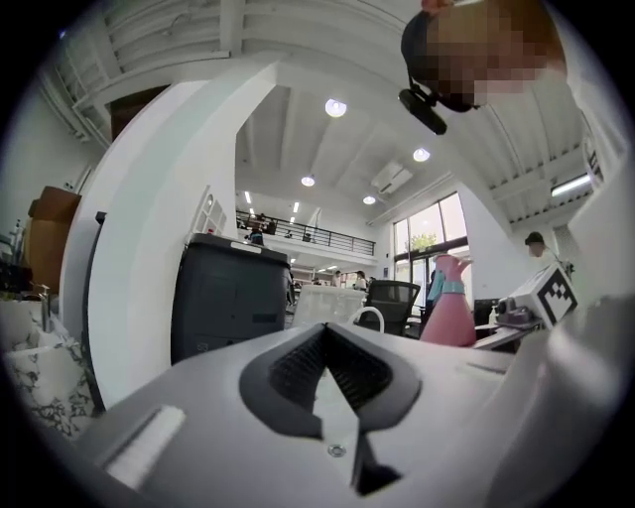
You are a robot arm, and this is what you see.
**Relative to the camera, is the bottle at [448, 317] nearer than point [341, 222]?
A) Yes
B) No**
A

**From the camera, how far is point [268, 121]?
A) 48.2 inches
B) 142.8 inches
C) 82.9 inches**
B

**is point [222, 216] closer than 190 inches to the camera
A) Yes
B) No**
A

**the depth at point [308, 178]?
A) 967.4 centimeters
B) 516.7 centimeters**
B

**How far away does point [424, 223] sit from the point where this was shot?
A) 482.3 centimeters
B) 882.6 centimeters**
A

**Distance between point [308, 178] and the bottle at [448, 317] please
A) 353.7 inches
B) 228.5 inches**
B

